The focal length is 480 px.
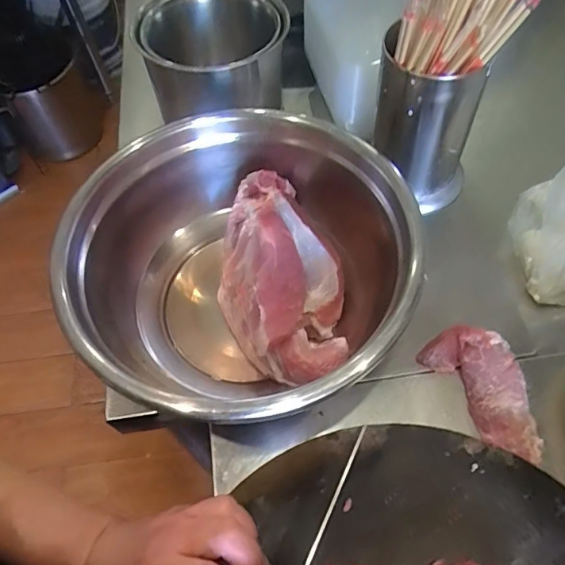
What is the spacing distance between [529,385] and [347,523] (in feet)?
0.697

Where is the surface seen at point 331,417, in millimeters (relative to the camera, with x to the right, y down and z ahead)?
(42, 117, 416)

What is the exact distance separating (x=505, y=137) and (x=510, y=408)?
1.380 meters

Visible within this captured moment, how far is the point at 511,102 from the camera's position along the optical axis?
1.445 meters

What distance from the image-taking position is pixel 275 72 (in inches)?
23.54

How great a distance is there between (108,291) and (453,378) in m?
0.348

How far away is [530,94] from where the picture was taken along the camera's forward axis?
1426 millimetres

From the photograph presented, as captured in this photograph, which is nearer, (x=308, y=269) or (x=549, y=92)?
(x=308, y=269)

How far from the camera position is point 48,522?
313 millimetres

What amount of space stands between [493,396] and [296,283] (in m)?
0.191

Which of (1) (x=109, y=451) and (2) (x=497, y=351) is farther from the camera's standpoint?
(1) (x=109, y=451)

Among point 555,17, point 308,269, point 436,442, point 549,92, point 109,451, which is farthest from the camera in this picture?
point 549,92

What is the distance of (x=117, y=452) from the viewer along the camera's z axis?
1057 millimetres

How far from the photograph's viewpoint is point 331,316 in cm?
44.2

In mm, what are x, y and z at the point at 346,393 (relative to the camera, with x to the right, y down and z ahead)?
(57, 99, 423)

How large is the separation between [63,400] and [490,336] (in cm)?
107.2

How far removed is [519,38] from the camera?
1248 millimetres

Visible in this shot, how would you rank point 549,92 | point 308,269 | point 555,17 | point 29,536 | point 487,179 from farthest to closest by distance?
point 487,179 > point 549,92 > point 555,17 > point 308,269 > point 29,536

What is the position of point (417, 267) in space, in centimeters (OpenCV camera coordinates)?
(10.1, -1.1, 35.7)

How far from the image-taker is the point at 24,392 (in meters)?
1.175

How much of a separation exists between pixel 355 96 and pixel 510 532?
437 mm

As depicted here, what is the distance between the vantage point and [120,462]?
1.058 meters

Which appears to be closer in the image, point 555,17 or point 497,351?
point 497,351
